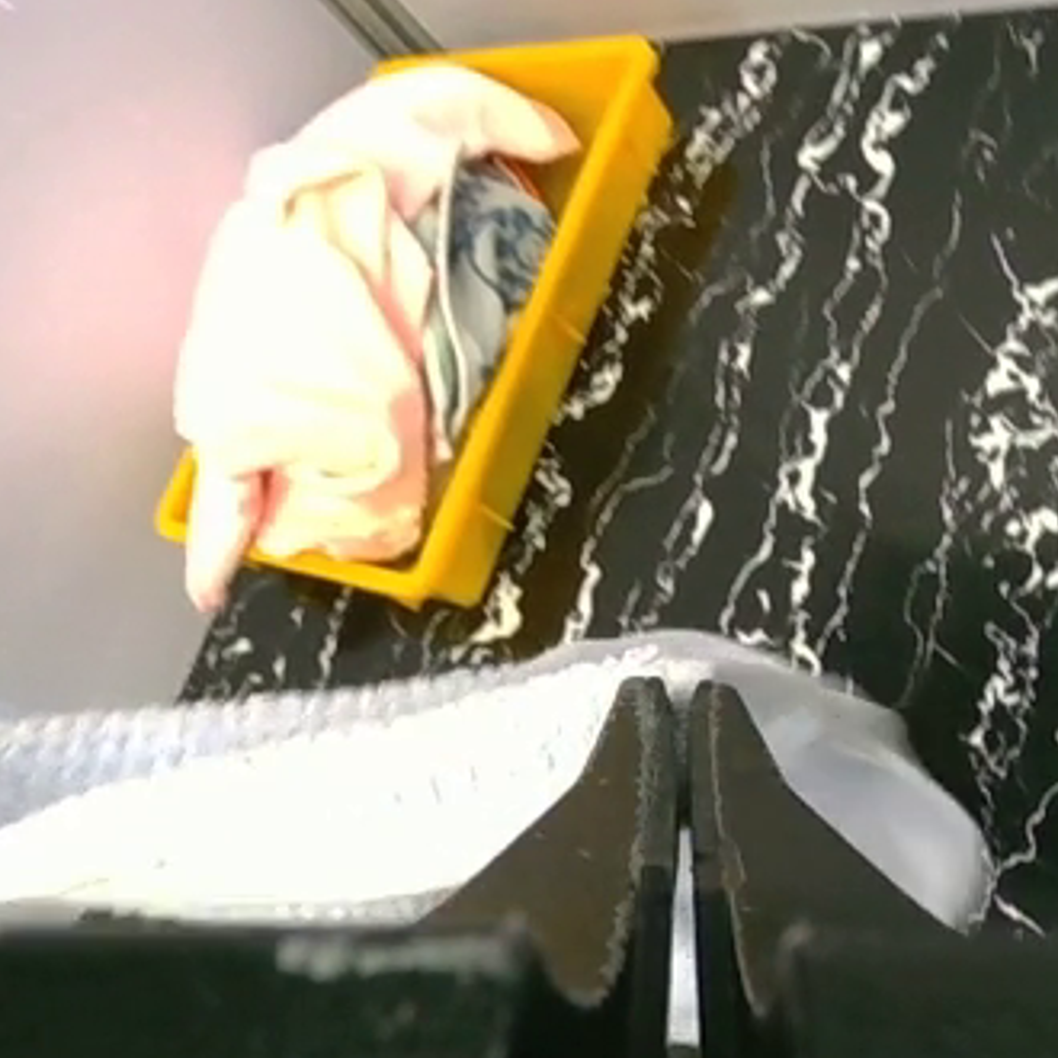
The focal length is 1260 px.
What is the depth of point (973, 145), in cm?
69.1
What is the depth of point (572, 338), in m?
0.754
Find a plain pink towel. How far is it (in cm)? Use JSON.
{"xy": [296, 389], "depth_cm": 68.0}
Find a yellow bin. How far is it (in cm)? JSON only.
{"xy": [597, 84], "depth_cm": 79.5}
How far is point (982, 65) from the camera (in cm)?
71.2
